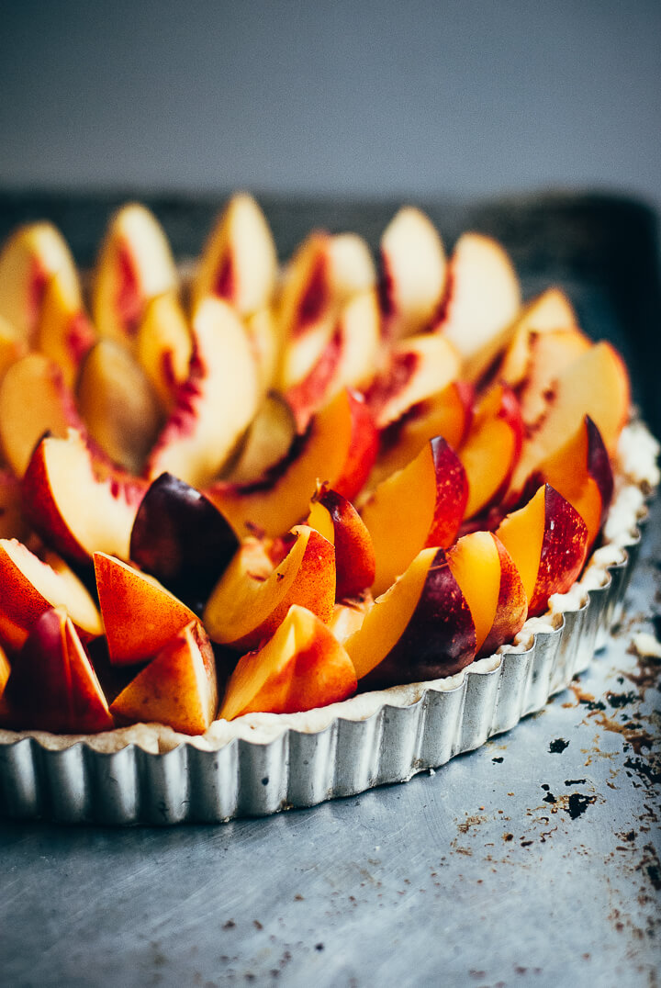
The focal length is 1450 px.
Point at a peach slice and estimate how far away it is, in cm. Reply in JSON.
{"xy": [208, 399], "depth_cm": 44.2}
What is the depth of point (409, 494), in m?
0.382
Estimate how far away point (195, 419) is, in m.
0.436
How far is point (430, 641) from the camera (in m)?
0.347
